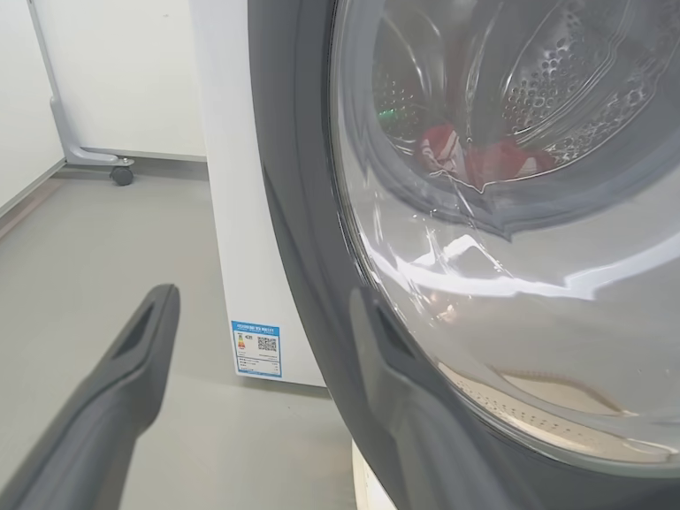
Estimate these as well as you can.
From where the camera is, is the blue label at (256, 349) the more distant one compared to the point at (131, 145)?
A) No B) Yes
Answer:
A)
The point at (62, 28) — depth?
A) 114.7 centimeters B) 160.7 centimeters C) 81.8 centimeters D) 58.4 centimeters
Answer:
C)
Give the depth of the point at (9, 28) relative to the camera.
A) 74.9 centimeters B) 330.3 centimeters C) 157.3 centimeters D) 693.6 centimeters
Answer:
A)
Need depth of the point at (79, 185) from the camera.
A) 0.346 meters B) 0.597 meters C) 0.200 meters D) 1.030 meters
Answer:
D)
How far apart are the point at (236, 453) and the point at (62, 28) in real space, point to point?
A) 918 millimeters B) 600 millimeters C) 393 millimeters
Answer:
A)
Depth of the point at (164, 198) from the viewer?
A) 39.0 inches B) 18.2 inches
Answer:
A)
